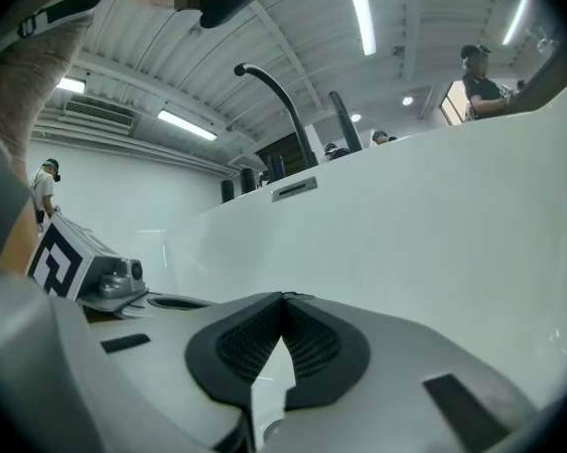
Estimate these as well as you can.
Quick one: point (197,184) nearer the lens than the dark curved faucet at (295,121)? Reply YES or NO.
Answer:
NO.
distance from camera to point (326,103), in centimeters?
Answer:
242.8 cm.
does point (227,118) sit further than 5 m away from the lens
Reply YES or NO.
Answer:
NO.
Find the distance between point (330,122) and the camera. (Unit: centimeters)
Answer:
251.9 cm.
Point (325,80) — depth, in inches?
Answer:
75.8 in.
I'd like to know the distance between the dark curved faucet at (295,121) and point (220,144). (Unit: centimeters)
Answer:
358.6 cm.
